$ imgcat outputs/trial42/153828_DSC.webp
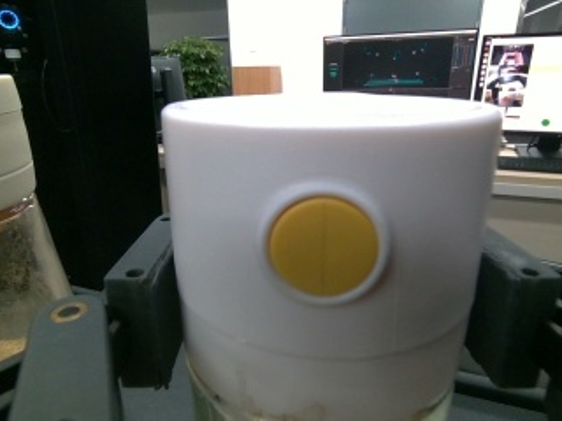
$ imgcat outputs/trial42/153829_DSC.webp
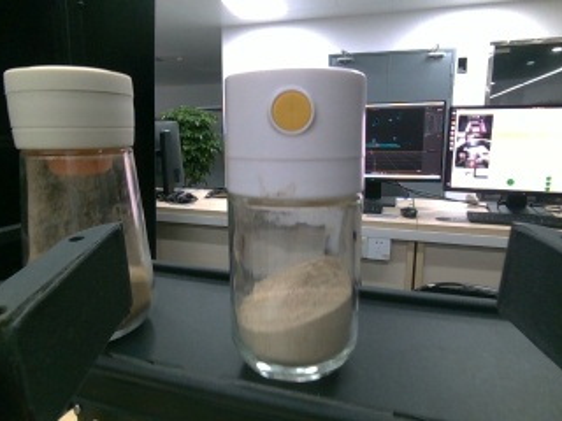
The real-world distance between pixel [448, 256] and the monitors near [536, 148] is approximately 575 millimetres.
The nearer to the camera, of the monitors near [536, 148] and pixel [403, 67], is the monitors near [536, 148].
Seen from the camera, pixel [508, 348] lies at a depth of 196 millimetres.
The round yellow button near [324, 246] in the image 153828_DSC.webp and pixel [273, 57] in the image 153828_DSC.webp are 3826 millimetres apart.
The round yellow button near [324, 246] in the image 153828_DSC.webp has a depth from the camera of 57 millimetres.
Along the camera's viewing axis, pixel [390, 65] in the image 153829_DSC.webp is 3259 millimetres out.
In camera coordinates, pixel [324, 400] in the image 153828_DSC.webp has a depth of 66 millimetres.
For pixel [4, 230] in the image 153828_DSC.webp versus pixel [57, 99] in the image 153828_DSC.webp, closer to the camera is pixel [4, 230] in the image 153828_DSC.webp.
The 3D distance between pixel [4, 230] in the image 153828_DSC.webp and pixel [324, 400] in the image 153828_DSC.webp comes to 120 millimetres.
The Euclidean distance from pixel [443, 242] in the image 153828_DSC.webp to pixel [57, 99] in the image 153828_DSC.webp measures 1544 millimetres.
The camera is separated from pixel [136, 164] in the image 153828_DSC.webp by 1353 millimetres.
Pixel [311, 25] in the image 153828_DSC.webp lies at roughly 3329 millimetres from the camera.
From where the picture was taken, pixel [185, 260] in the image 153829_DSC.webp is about 1784 millimetres away.
